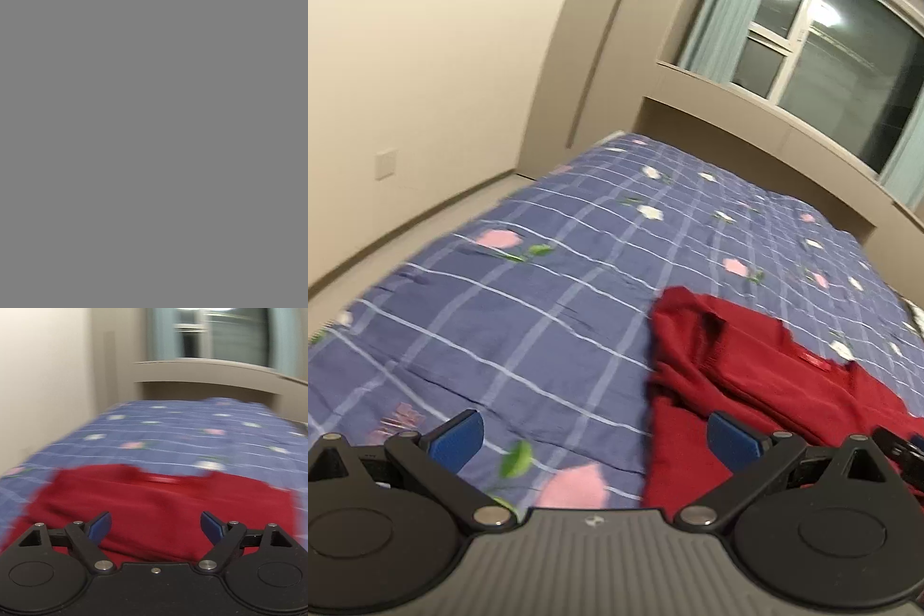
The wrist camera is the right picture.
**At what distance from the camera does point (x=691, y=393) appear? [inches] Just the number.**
10.1

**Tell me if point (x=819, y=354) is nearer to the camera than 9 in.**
Nope.

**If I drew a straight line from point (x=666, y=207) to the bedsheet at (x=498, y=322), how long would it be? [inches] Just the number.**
17.1

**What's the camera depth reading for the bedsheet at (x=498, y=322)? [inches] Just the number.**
10.6

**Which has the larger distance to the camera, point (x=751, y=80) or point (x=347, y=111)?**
point (x=751, y=80)

